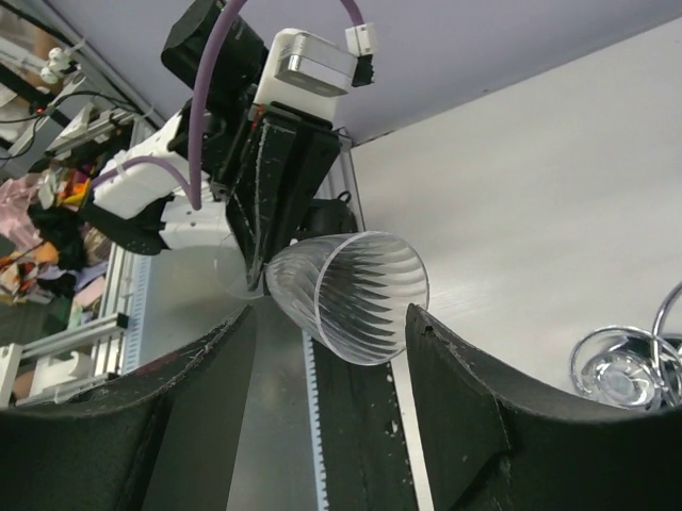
Q: The spot at pixel 672,257 from the spot at pixel 60,371, distance? Answer in centimetres.
A: Roughly 103.2 centimeters in a straight line.
Q: What is the depth value of the spot at pixel 168,393? Answer in centimetres.
A: 7.5 centimeters, roughly.
Q: Please report the distance between the lens and the spot at pixel 672,257. Answer in centimetres.
A: The depth is 51.0 centimeters.
Q: Given the spot at pixel 475,55 and the spot at pixel 485,274, return the one closer to the camera.
A: That would be the spot at pixel 485,274.
